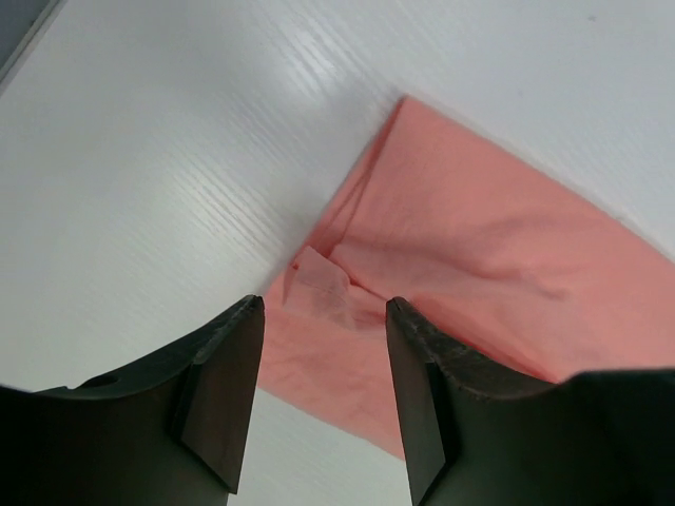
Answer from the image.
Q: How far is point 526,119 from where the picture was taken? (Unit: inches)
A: 8.4 inches.
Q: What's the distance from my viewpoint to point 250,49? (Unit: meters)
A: 0.204 meters.
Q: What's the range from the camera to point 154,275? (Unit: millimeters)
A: 244 millimeters.
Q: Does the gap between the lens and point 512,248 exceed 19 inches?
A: No.
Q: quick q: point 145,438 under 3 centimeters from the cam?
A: No.
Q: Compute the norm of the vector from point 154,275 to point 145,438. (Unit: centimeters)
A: 20.1 centimeters.
